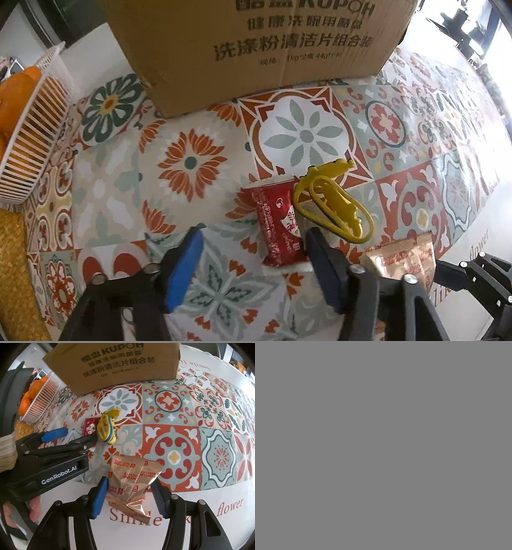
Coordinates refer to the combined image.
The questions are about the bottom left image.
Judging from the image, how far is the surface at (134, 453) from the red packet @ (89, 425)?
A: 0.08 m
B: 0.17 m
A: 0.08 m
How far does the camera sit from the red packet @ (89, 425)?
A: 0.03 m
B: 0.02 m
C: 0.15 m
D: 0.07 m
C: 0.15 m
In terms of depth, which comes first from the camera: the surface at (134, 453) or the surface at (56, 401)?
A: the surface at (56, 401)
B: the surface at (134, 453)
B: the surface at (134, 453)
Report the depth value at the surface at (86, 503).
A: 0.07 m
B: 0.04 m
A: 0.07 m
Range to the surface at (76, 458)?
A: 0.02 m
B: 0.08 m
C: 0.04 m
B: 0.08 m
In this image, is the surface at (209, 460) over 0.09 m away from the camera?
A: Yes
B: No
A: Yes
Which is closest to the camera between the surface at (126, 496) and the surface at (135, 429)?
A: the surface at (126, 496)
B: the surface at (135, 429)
A: the surface at (126, 496)
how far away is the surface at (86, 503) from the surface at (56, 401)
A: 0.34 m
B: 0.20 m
A: 0.34 m
